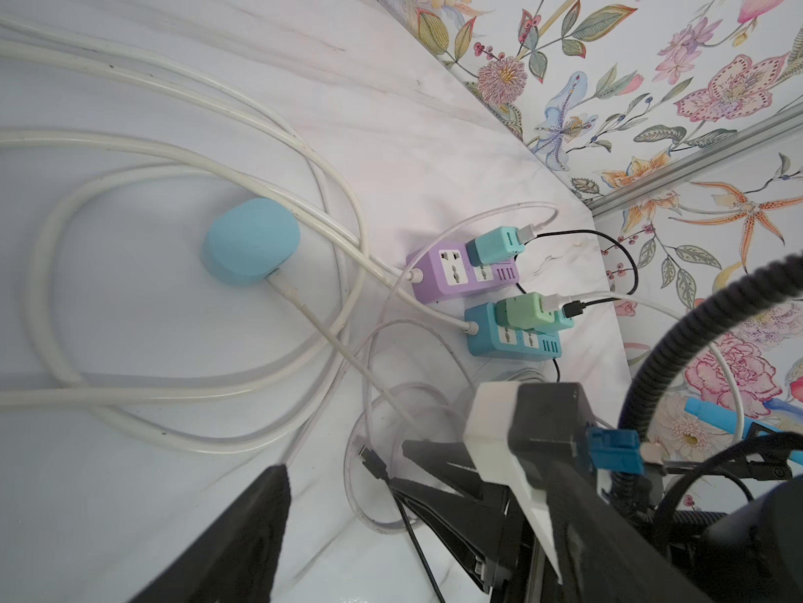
(1) A robot must accept the correct claim about distance to the camera. Which does it accept: the teal charger at (252, 239) is nearer or the purple power strip at (452, 279) is nearer?
A: the purple power strip is nearer
B: the teal charger is nearer
Solution: B
(2) Claim one: the blue power strip at (500, 342) sits left of the teal charger at (252, 239). Claim two: the blue power strip at (500, 342) sits right of the teal charger at (252, 239). Which claim is false, the first claim or the second claim?
A: the second claim
B: the first claim
Solution: B
(3) If the robot visits the purple power strip at (452, 279) first and then the teal charger at (252, 239), which way does it travel between them, right or left?
A: right
B: left
Solution: B
(4) Pulled directly away from the camera, would the teal charger at (252, 239) lead the way ahead of the purple power strip at (452, 279)?
A: no
B: yes
Solution: A
